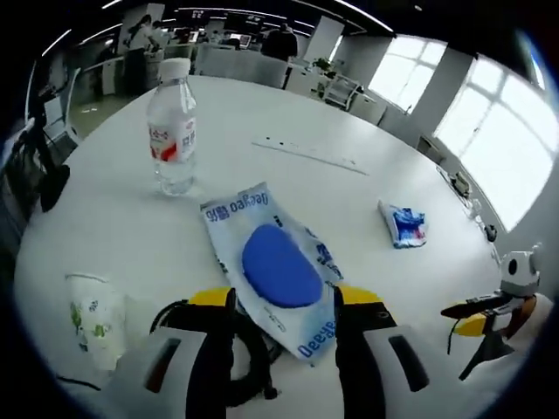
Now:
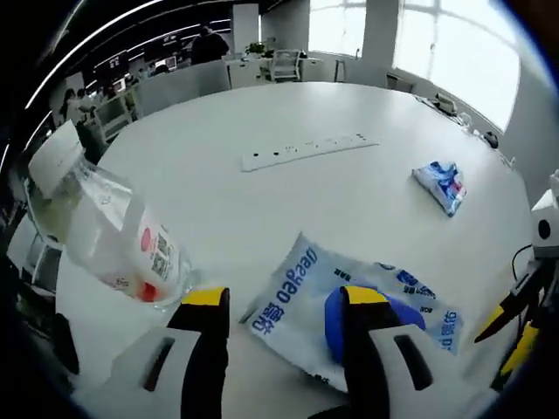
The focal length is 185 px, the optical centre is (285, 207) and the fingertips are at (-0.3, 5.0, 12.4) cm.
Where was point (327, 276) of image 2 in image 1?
[267, 215]
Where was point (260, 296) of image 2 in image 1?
[221, 198]
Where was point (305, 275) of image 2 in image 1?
[254, 205]
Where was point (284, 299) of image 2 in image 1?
[233, 209]
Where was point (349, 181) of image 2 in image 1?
[323, 181]
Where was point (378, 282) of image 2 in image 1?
[299, 240]
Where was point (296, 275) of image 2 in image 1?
[248, 200]
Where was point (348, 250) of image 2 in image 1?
[292, 212]
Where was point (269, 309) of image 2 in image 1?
[220, 209]
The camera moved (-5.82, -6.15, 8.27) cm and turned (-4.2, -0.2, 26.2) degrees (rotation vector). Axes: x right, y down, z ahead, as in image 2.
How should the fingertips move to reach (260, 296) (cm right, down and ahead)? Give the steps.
Match in image 1: (221, 198)
Lens distortion: too large to triangulate
Depth: about 15.5 cm
Right of the camera: about -2.3 cm
Down from the camera: about 8.1 cm
Offset = (right, down, depth) - fingertips = (-2.3, 8.1, 15.5) - (-0.3, 5.0, 12.4) = (-2.0, 3.1, 3.1) cm
If I closed now, would that point be between the fingertips? no
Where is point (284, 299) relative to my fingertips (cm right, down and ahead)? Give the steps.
Match in image 1: (233, 209)
Lens distortion: too large to triangulate
Depth: about 13.8 cm
Right of the camera: about -0.1 cm
Down from the camera: about 7.5 cm
Offset = (right, down, depth) - fingertips = (-0.1, 7.5, 13.8) - (-0.3, 5.0, 12.4) = (0.2, 2.5, 1.4) cm
If I closed now, would that point be between the fingertips? no
